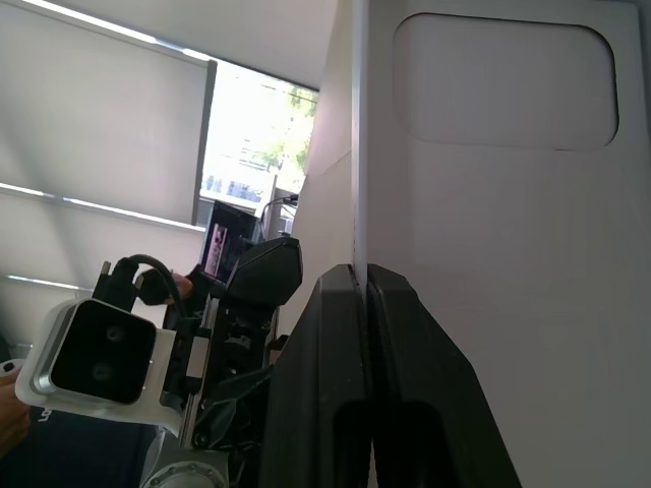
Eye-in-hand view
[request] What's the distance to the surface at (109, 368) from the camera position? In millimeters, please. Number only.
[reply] 183
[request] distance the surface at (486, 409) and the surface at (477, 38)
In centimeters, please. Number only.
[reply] 11.8
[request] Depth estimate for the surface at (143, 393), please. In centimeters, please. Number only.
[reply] 19.2
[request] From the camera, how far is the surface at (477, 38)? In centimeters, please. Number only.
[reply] 13.0
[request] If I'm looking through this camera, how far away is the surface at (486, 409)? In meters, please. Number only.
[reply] 0.060
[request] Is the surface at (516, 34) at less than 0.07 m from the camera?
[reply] no
